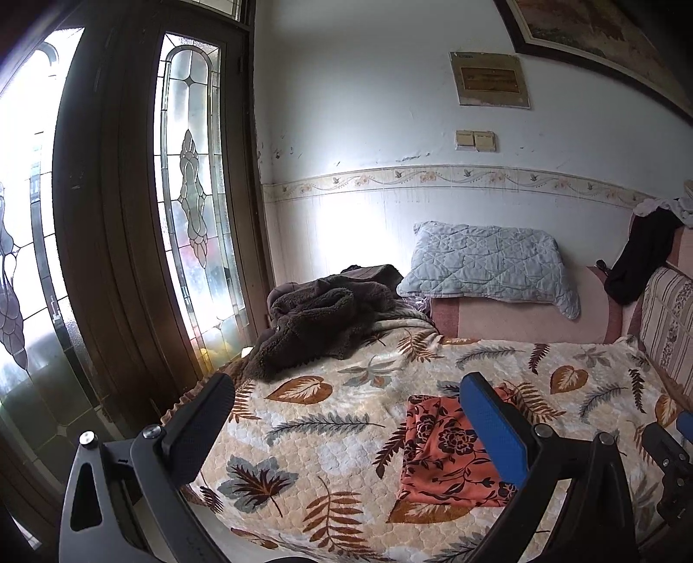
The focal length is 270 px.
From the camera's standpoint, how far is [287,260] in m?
1.443

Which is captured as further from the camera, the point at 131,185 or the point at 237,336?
the point at 237,336

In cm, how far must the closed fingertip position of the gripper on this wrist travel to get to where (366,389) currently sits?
53.0

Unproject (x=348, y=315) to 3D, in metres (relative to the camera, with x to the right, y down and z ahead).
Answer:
(0.008, 0.053, 0.830)

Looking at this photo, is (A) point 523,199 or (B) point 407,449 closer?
(B) point 407,449

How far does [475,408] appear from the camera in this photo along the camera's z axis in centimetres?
9.2

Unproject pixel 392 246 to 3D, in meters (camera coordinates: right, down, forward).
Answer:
(0.216, -0.235, 1.189)

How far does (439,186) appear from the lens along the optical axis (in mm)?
1010

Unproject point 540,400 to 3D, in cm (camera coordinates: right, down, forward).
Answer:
(48.2, 25.3, 49.2)

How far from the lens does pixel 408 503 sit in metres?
0.332

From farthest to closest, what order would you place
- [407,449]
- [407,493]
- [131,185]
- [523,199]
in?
1. [523,199]
2. [131,185]
3. [407,449]
4. [407,493]

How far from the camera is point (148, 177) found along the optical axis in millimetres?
679

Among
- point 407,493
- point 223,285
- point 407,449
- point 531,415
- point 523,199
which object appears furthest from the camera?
point 223,285

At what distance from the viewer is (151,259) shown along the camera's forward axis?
2.465 feet

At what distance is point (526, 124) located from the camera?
748 mm

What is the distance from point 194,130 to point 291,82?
59.0 centimetres

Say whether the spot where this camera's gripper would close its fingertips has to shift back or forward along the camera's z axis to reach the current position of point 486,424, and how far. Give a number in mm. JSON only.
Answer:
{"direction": "back", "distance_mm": 48}

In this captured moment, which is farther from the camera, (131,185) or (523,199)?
(523,199)

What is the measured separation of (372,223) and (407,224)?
0.164 meters

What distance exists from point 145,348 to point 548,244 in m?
1.504

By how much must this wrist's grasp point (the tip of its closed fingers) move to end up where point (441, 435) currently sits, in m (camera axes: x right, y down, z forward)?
(0.173, 0.212, 0.282)

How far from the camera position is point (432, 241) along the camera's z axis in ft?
3.048

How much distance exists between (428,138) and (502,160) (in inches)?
13.00

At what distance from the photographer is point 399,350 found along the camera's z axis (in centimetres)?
77.2

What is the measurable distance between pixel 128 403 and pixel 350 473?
2.676 ft

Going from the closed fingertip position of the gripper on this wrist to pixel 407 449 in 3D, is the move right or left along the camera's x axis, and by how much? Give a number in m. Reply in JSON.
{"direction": "right", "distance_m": 0.112}

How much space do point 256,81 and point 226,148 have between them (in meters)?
0.527
